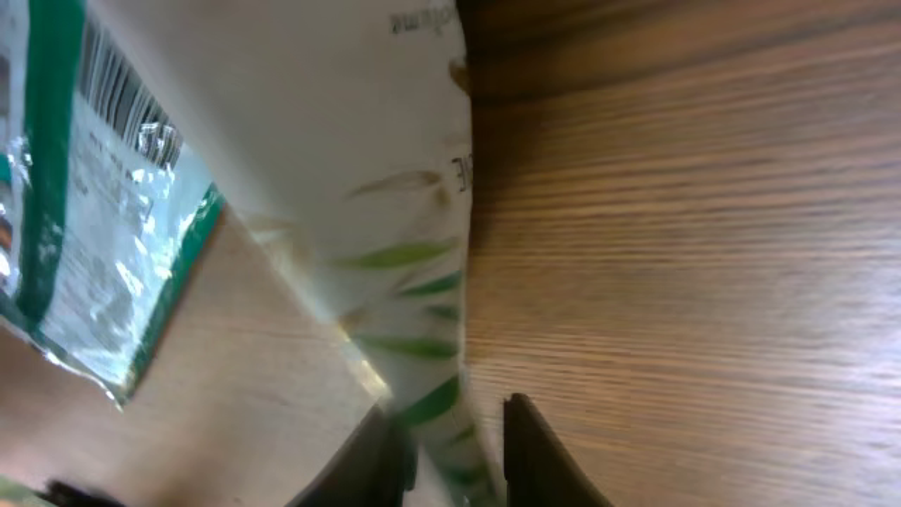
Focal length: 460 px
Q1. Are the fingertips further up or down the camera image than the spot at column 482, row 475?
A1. In the camera image, the fingertips appear further up.

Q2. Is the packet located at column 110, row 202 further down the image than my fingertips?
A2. No.

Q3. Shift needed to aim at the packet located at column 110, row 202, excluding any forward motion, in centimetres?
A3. In its own frame, the gripper should go toward the packet located at column 110, row 202 by 12 cm to the left and 2 cm up.

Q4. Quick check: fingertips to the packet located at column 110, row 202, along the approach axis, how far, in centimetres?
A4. The forward distance from the fingertips along the gripper's pointing direction to the packet located at column 110, row 202 is 8 cm.

